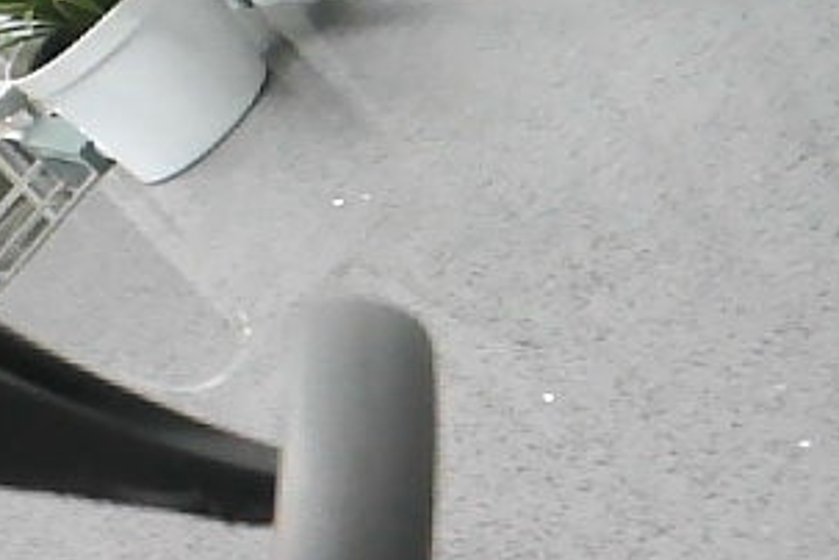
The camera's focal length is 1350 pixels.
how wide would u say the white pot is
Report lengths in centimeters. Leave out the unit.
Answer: 14.3
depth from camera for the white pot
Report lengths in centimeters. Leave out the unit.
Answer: 100.7
